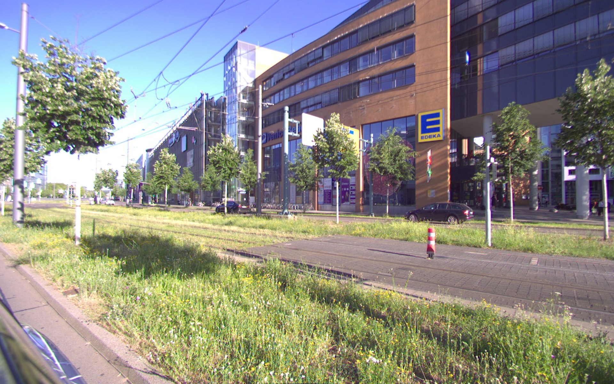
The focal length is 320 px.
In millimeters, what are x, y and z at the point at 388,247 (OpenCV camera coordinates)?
(2955, 1885, 10964)

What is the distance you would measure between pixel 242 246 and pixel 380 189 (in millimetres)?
28088

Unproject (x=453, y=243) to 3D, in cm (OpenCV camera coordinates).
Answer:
(551, 185, 1164)

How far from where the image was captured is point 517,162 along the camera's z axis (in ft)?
73.7

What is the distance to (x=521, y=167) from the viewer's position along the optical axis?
22597 mm

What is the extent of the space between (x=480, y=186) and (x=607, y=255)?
28190 millimetres

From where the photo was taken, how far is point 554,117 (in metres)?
32.9

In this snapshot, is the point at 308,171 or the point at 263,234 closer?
the point at 263,234

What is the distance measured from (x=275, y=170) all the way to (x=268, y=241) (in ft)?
134

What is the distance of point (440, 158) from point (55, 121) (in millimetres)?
31272

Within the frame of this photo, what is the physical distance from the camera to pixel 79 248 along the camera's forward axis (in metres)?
8.13

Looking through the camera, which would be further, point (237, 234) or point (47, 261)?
point (237, 234)

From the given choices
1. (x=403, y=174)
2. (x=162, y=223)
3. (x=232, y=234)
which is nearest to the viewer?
(x=232, y=234)

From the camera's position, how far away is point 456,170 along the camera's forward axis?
36.3m

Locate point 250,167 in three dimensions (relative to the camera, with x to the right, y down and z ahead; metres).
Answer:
(-6.84, -3.03, 42.27)

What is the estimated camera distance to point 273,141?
52.9 m

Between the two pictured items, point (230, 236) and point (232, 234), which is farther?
point (232, 234)

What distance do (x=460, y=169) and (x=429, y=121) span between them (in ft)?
24.4

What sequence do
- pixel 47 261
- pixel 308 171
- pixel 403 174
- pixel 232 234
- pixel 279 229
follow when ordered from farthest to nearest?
pixel 308 171 → pixel 403 174 → pixel 279 229 → pixel 232 234 → pixel 47 261

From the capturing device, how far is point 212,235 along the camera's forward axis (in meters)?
15.0

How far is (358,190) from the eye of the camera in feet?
127

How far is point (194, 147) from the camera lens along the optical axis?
77.2m

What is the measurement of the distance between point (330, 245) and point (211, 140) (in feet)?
204
